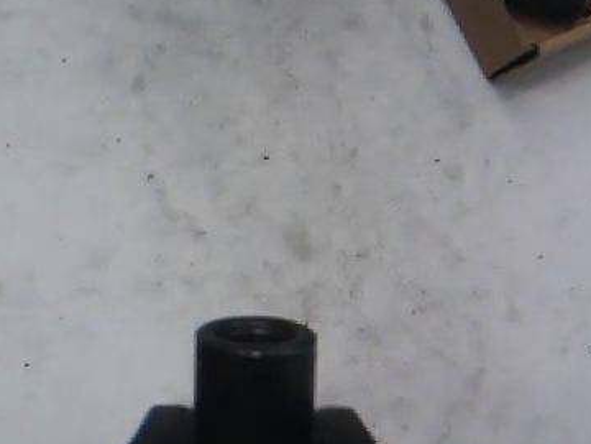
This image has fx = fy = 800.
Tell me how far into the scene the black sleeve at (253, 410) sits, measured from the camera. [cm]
roughly 10.8 cm

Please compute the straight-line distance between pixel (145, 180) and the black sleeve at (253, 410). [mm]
roughly 253 mm

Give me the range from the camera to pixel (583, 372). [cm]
roughly 39.1 cm

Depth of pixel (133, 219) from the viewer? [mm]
roughly 345 mm

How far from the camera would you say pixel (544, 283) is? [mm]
roughly 395 mm

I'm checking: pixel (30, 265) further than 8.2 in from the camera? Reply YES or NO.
YES

